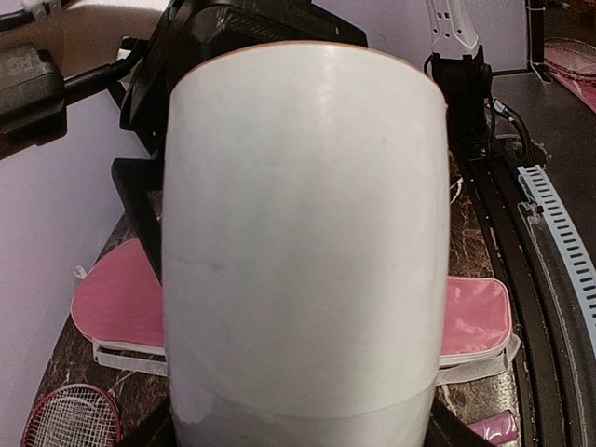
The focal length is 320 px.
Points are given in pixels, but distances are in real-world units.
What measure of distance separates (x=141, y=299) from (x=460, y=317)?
0.434 metres

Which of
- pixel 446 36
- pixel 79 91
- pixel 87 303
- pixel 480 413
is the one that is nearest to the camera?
pixel 79 91

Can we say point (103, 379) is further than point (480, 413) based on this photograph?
Yes

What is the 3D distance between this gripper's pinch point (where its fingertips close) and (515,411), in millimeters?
248

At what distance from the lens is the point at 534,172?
0.359 metres

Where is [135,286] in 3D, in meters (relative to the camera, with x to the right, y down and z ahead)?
(-0.254, 0.100, 0.477)

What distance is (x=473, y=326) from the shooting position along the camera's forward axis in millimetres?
254

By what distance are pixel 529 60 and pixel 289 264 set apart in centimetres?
81.3

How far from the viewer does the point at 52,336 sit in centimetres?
49.0

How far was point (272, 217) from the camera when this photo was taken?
4.2 cm

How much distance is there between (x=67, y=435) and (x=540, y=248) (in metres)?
0.675

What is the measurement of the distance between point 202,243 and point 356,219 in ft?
0.072

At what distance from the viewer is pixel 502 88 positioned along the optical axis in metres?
0.519

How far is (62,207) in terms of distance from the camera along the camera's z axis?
0.568 m

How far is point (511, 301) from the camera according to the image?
0.269 m

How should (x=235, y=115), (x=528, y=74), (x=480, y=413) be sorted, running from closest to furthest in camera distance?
(x=235, y=115), (x=480, y=413), (x=528, y=74)

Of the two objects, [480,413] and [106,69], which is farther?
[480,413]

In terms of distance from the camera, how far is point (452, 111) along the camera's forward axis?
1.440 ft

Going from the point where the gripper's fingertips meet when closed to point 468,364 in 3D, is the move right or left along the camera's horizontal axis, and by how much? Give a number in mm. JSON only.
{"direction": "right", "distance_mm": 159}

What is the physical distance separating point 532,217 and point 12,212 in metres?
0.841

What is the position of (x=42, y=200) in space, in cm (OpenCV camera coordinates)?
(-51.1, -5.0, 52.1)

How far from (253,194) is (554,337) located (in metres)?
0.334

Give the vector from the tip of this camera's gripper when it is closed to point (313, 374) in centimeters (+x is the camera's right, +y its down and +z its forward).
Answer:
(0.1, -3.3, -5.1)

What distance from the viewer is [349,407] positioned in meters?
0.042

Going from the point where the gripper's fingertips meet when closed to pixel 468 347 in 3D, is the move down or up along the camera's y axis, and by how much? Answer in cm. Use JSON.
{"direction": "down", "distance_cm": 5.6}

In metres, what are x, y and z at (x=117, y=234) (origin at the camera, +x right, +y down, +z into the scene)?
(-0.383, 0.020, 0.642)

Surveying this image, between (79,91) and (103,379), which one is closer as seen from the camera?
(79,91)
